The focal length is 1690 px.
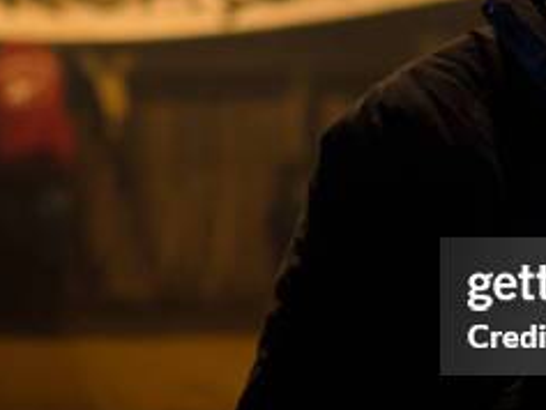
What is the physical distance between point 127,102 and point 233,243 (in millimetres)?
1181

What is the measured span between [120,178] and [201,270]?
2.70 ft

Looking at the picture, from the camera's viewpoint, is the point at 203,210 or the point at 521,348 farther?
the point at 203,210

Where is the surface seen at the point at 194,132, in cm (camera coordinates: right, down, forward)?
(-53, -49, 1138)

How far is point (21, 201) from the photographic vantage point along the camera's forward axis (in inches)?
424

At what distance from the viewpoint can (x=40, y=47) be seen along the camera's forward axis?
1071cm

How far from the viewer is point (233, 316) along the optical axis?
1125 centimetres

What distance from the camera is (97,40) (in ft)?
32.5

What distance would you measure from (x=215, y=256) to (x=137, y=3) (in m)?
2.17

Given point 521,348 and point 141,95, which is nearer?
point 521,348

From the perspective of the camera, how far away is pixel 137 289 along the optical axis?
11.4 metres

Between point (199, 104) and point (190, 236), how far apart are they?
884mm

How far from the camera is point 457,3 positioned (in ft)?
36.8

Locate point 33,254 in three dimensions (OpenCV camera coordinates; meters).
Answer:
(-1.53, 0.32, 10.85)

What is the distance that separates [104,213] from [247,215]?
0.95 metres

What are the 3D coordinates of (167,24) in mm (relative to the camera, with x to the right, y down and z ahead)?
(-626, -1069, 9981)

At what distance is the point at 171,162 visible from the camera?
1137cm

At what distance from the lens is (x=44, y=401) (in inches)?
321

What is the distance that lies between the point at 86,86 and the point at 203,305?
166 centimetres

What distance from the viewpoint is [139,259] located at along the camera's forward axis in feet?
37.3
